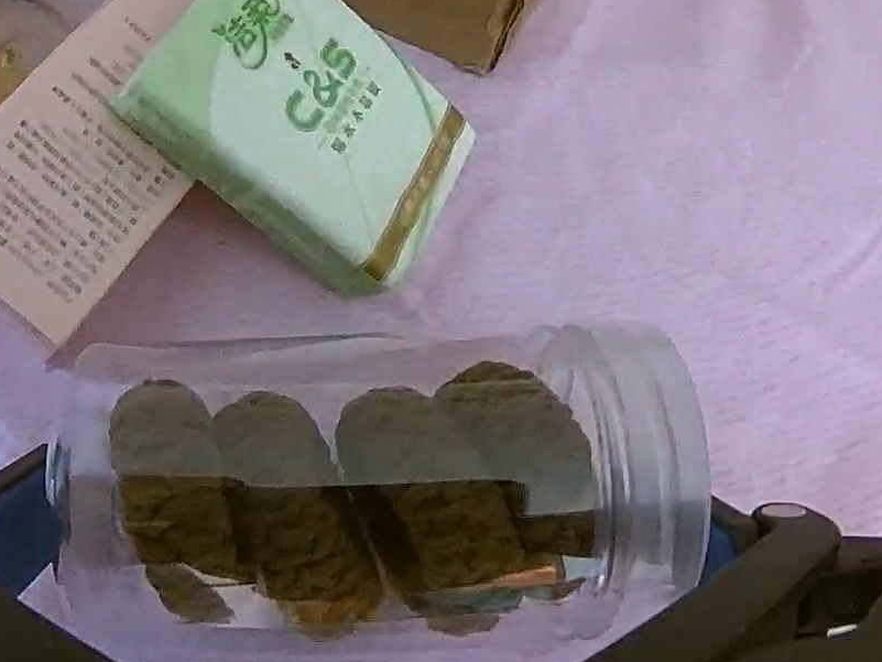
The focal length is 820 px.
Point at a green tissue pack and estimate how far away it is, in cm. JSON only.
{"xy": [300, 119], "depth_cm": 14.5}
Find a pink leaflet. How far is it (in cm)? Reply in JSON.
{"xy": [68, 185], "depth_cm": 13.9}
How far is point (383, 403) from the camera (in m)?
0.107
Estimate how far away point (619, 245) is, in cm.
17.5
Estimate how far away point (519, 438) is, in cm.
10.2
